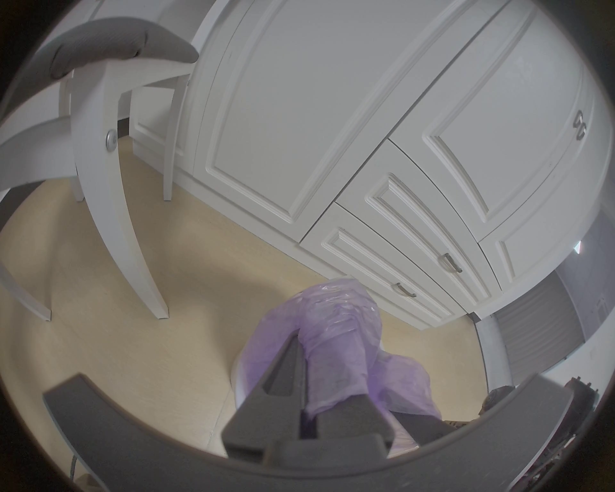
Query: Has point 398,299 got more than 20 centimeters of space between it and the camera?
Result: Yes.
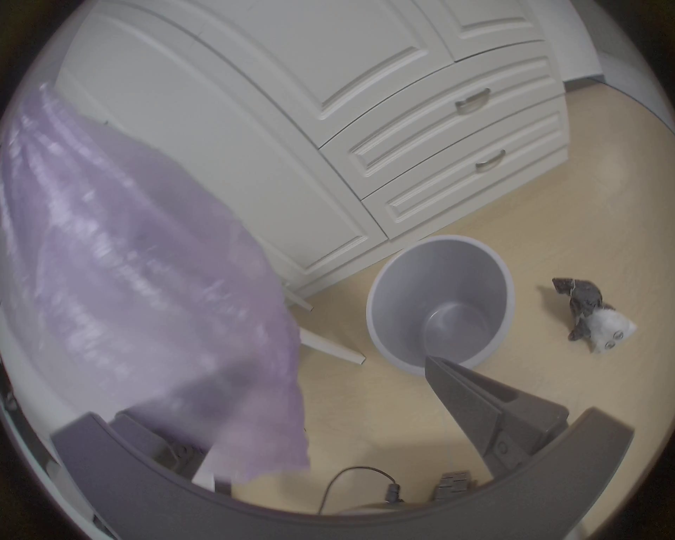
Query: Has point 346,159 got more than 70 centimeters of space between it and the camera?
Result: No.
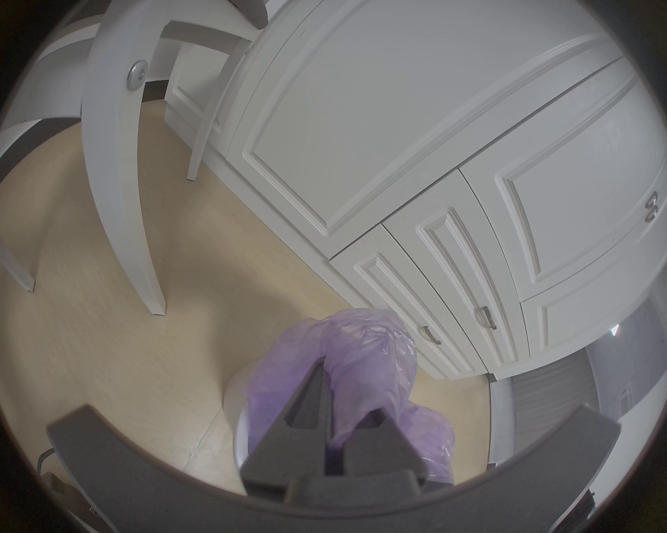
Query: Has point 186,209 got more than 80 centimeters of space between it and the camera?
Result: No.
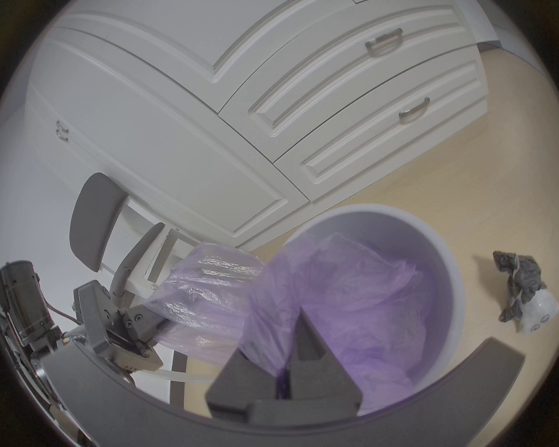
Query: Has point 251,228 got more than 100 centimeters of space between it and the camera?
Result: No.
